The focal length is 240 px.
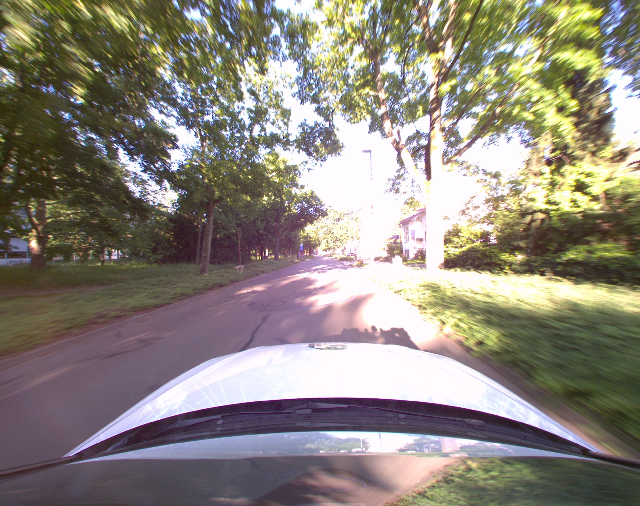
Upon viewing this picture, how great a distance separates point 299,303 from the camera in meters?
7.40

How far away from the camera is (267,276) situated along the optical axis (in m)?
17.7

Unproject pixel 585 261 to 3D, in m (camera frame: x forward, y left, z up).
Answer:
(6.95, -7.56, -0.27)

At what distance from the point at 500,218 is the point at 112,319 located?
13.8 meters

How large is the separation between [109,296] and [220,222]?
64.2 feet

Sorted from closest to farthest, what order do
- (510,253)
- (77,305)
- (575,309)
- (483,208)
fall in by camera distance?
1. (575,309)
2. (77,305)
3. (510,253)
4. (483,208)

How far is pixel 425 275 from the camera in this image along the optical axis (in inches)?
291

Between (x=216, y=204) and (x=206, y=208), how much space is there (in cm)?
72

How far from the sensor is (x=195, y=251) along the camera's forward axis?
876 inches

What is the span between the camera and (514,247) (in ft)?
32.6

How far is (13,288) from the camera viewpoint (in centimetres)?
1047

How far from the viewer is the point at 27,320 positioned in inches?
174

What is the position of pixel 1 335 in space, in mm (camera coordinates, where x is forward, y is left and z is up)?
(3894, 5257, -1341)

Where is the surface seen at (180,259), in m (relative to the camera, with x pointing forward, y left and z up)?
(22.62, 13.64, -0.77)

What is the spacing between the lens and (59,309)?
5.56 metres

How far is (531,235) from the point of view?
9.02m

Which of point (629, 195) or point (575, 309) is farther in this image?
point (629, 195)

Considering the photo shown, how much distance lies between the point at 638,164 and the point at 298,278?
1498 cm

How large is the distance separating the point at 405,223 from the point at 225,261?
82.3 feet

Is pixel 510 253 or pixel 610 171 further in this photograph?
pixel 510 253

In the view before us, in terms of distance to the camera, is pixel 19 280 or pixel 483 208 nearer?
pixel 19 280

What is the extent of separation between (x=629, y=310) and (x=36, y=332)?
8405 mm

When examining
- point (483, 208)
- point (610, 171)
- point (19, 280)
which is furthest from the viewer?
point (483, 208)
